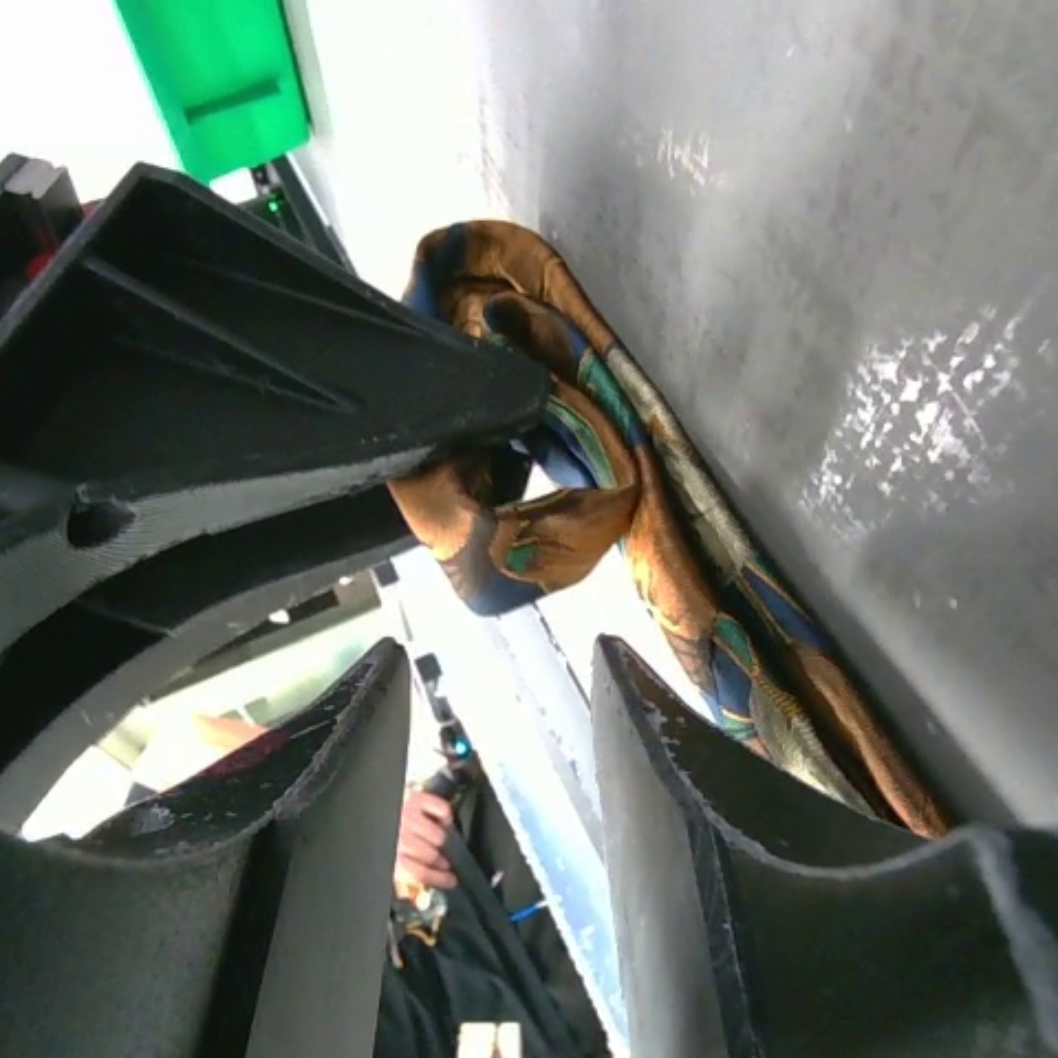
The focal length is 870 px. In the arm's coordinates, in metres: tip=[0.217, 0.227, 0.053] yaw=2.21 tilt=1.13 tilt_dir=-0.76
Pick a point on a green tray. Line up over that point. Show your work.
Green tray: at (217, 56)
Where the gripper would land: (649, 589)
Gap right in the image ≈ -0.299 m
Gap up in the image ≈ -0.054 m, after correcting for the viewing angle (in raw pixels, the point is above the landing spot)
Image right, in the arm's axes = (cos(yaw), sin(yaw)) = (cos(2.21), sin(2.21)) = (-0.597, 0.803)
Image up, in the arm's axes = (-sin(yaw), cos(yaw)) = (-0.803, -0.597)
Move = gap right × image right + gap up × image up = -0.299 × (-0.597, 0.803) + (-0.054) × (-0.803, -0.597) = (0.222, -0.208) m
New position = tip + move = (0.217, 0.227) + (0.222, -0.208) = (0.439, 0.019) m
Length of the move = √(0.222² + (-0.208)²) = 0.304 m
Lined up to begin with (within 0.02 m)? 0.304 ≥ 0.02, so no
